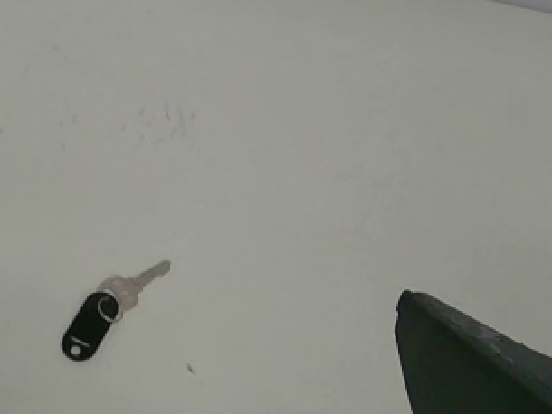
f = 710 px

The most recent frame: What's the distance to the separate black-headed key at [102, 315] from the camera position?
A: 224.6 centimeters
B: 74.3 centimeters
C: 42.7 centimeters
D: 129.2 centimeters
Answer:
C
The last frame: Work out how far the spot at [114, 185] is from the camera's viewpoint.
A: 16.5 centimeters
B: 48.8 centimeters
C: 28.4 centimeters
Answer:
B
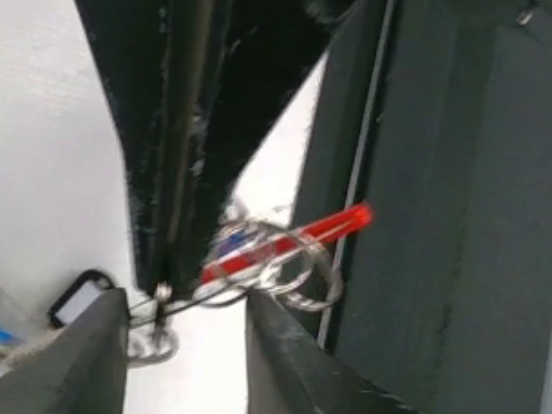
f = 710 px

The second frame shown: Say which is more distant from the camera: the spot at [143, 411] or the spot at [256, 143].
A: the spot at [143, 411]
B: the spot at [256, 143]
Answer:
A
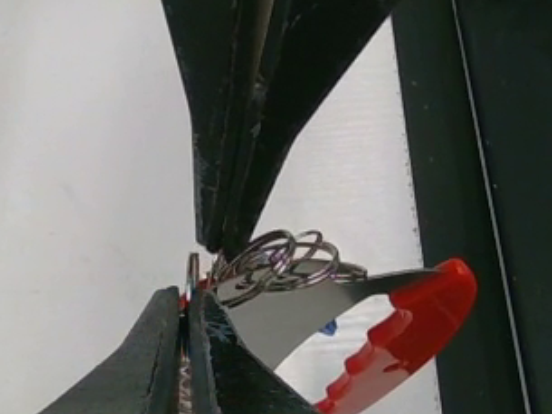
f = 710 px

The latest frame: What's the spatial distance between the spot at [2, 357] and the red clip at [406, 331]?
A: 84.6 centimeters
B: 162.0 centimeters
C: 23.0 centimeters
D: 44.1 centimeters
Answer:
C
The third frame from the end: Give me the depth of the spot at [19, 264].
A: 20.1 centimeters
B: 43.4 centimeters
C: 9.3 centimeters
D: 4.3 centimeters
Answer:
B
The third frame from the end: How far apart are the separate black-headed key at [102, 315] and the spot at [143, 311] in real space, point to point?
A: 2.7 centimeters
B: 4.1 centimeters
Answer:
A
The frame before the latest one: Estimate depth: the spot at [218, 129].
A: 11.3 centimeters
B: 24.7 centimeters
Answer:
A
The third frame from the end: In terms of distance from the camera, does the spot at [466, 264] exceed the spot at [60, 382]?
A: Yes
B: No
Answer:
A
